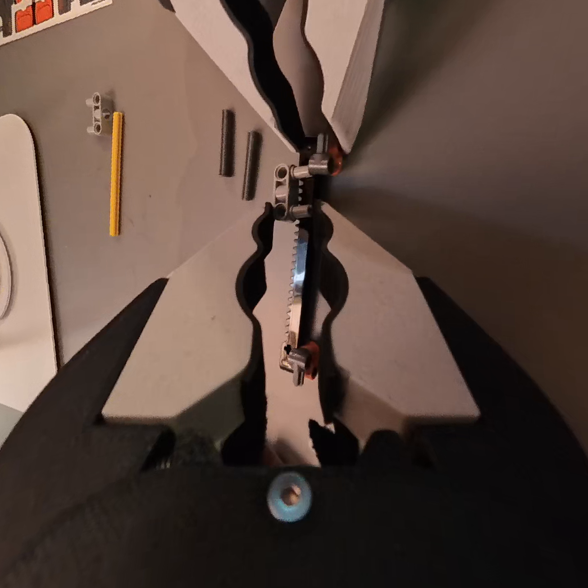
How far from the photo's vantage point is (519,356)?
0.13 metres

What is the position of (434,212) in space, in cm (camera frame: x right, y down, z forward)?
(5.2, -3.2, 13.1)

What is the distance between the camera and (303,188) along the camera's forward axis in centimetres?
14.5

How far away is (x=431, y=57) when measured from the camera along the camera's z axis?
119mm

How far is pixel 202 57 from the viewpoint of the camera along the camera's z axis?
164 millimetres

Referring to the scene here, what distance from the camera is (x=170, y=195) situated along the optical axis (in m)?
0.19

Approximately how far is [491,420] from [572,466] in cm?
1.2

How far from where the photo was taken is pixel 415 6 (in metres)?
0.12

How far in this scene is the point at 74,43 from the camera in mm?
204

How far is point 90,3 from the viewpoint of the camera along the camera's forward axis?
0.625ft

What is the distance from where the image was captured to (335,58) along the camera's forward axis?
98 mm

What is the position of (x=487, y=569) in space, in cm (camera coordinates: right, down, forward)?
(2.3, 3.2, 4.8)

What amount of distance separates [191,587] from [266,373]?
0.14 m

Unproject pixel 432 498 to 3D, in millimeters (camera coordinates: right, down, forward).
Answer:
(19, 27, 53)
